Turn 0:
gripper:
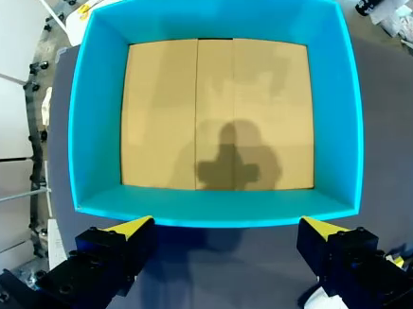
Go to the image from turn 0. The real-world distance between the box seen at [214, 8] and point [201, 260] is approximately 0.44 meters.
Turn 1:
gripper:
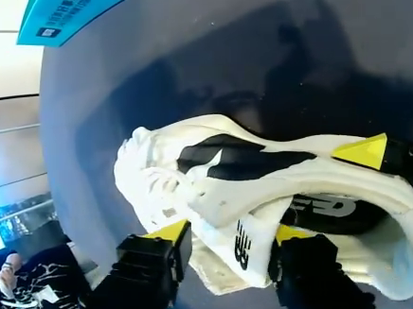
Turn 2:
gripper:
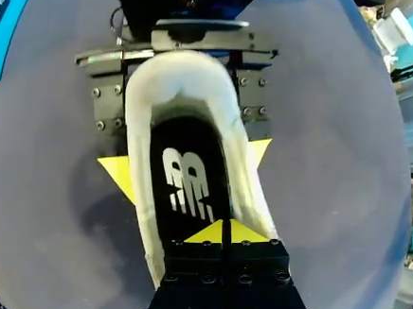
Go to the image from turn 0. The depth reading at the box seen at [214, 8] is 0.24 meters.
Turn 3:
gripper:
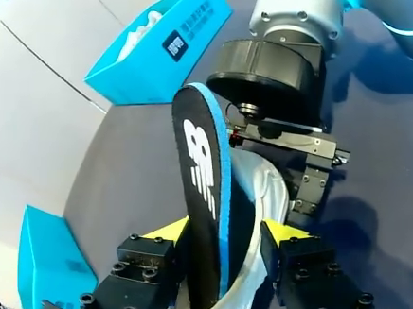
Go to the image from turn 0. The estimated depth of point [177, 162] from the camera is 0.35 meters.
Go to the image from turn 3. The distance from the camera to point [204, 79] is 0.38 meters.
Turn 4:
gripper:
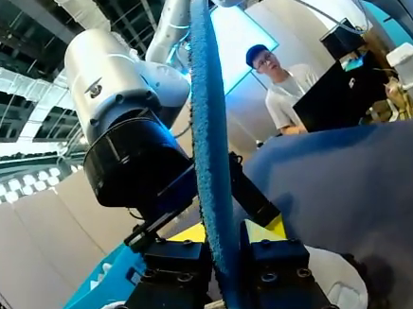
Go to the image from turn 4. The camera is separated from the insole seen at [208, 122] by 0.07 meters.
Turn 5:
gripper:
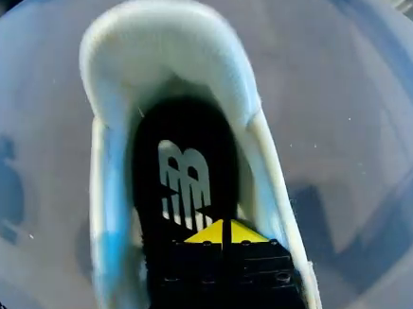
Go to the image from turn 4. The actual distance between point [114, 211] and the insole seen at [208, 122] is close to 2.67 meters.
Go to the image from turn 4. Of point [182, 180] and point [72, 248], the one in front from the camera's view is point [182, 180].
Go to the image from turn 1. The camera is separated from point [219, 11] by 0.17 meters.
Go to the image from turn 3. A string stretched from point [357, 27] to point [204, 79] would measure 0.33 meters.
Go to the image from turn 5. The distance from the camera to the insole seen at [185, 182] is 0.11 meters.
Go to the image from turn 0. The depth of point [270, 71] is 0.32 meters.
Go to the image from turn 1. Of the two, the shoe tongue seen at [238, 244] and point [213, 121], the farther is point [213, 121].
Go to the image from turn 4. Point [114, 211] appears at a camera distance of 2.33 meters.
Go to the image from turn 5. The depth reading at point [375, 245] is 0.15 meters.
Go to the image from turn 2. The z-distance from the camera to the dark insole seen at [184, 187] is 0.14 meters.
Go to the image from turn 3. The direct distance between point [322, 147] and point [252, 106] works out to 0.06 meters.
